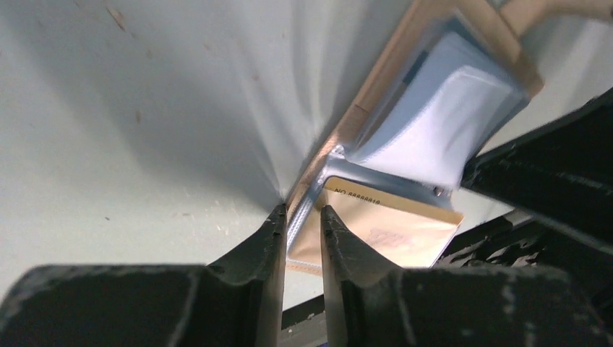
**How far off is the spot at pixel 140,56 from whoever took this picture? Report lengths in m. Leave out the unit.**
0.088

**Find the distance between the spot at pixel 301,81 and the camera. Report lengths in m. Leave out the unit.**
0.113

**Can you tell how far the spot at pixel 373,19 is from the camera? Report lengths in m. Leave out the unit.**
0.109

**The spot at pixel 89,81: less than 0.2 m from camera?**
Yes.

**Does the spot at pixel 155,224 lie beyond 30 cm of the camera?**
No.

